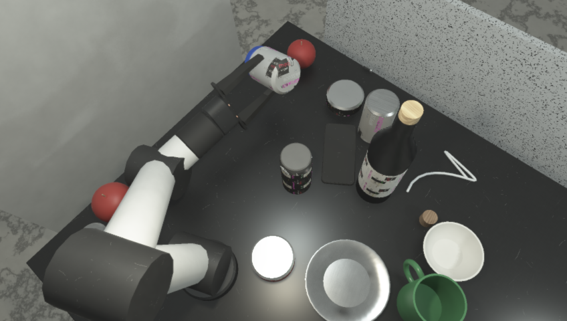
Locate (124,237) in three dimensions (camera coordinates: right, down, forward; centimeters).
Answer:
(-17.5, 8.5, 40.8)

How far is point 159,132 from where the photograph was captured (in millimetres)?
1248

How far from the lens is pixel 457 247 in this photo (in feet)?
2.358

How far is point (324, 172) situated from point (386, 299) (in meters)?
0.277

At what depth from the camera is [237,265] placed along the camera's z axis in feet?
2.358

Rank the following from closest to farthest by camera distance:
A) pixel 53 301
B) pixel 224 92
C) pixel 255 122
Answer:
pixel 53 301
pixel 224 92
pixel 255 122

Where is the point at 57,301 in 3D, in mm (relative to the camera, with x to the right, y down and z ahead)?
(-219, 137, 357)

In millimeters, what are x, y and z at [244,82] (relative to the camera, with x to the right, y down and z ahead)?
(-96, -192, 912)

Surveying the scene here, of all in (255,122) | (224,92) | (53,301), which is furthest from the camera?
(255,122)

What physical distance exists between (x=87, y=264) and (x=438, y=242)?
61.9cm

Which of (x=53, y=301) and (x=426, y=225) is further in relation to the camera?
(x=426, y=225)

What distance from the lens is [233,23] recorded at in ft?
3.979

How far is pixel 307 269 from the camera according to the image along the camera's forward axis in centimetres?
70.2

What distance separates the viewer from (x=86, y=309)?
0.349 metres

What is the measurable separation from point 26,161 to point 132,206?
0.609 m

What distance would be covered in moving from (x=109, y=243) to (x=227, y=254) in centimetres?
28.0

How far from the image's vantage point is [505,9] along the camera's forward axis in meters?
1.817

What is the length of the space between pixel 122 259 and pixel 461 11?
34.21 inches

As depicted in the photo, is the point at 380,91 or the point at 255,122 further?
the point at 255,122

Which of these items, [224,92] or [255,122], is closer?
[224,92]

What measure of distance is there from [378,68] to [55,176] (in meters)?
1.004

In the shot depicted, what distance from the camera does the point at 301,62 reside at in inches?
34.55

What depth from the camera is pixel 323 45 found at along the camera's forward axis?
95.0 centimetres
